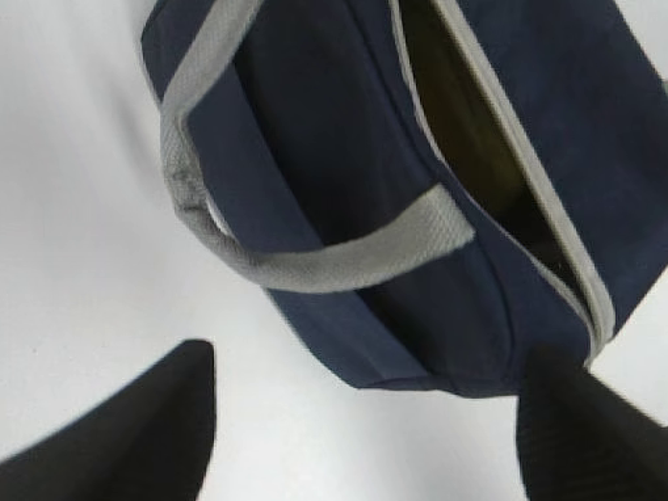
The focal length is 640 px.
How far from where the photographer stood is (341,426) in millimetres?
405

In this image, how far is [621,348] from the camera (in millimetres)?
423

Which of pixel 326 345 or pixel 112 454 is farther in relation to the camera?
pixel 326 345

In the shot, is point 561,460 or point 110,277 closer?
point 561,460

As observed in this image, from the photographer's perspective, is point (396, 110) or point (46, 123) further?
point (46, 123)

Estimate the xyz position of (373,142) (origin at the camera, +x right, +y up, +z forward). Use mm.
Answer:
(12, 33, 199)

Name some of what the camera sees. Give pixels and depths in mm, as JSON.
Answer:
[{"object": "lunch bag", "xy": [339, 180], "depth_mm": 228}]

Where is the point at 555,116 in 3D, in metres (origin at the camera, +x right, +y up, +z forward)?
(0.077, 0.047, 0.221)

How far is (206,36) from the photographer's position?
0.23 meters

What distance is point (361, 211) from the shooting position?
224 millimetres

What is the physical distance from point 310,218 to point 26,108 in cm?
21.7

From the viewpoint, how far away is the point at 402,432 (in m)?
0.41

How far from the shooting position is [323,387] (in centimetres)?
40.3

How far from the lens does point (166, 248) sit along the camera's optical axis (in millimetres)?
388

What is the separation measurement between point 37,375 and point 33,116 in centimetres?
14.7

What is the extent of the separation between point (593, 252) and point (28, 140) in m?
0.31

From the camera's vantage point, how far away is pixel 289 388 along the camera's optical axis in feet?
1.31

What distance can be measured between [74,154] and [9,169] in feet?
0.11
